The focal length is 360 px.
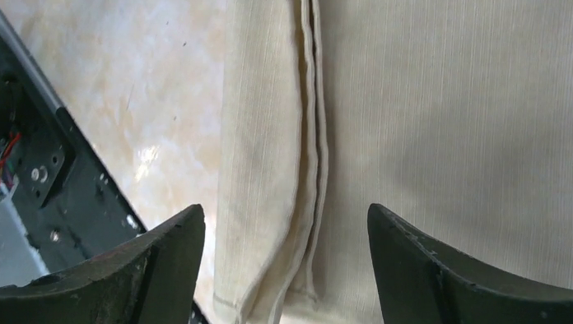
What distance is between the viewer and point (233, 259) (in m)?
0.198

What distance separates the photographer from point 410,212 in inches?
6.49

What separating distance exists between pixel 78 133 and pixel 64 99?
0.114ft

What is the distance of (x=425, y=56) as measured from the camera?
0.523 feet

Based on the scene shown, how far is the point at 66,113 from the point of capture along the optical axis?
306mm

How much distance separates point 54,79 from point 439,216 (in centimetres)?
32.7

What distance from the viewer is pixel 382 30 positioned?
0.554 feet

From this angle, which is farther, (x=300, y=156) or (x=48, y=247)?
(x=48, y=247)

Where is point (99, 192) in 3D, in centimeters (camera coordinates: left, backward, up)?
(14.8, -28.3, -2.4)

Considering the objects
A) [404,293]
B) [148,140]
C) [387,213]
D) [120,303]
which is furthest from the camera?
[148,140]

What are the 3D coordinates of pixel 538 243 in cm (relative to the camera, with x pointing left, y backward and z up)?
(-10.2, -13.9, -3.3)

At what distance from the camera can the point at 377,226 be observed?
0.435ft

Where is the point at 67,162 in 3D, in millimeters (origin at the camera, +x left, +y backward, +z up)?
(180, -295, 0)

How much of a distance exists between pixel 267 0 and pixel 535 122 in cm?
13.9

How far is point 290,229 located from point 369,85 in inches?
3.26

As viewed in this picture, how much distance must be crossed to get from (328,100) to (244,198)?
69 mm

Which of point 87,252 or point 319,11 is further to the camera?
point 87,252

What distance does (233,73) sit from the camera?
0.200 m

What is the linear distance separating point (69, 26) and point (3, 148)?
130mm

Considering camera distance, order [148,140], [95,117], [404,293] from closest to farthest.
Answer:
[404,293] < [148,140] < [95,117]

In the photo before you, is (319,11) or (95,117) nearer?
(319,11)

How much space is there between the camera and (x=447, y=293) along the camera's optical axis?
0.241 feet

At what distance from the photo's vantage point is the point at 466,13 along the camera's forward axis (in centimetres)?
15.0
